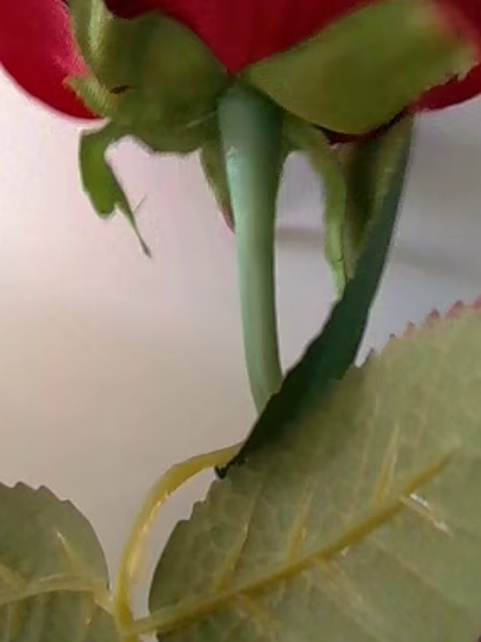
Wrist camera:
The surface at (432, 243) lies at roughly 5.0 in from the camera.
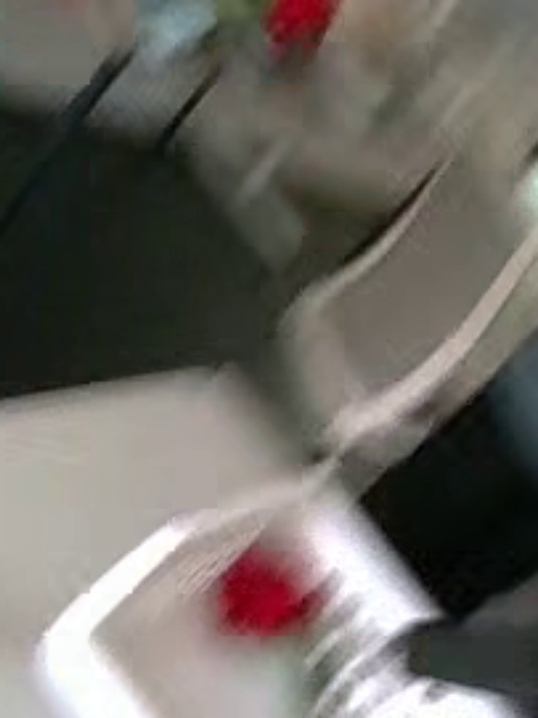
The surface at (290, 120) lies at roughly 151.6 in from the camera.
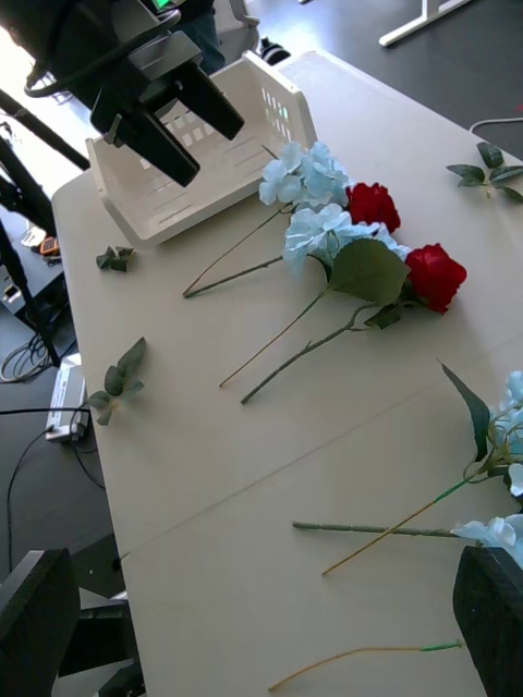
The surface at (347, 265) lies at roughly 20.2 in from the camera.
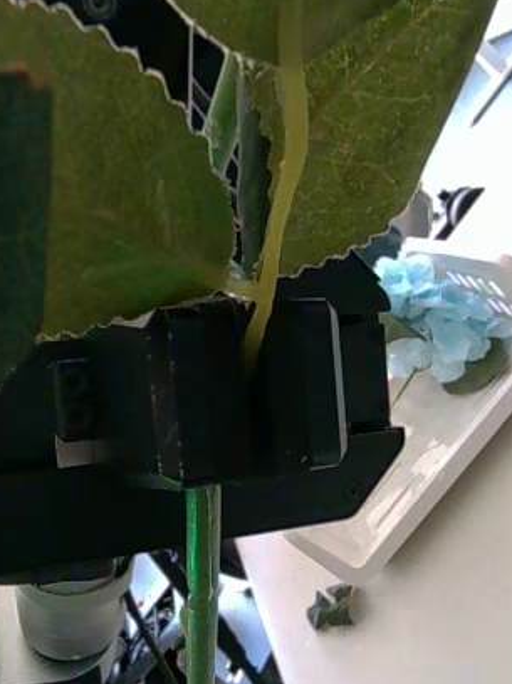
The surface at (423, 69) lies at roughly 2.8 in from the camera.
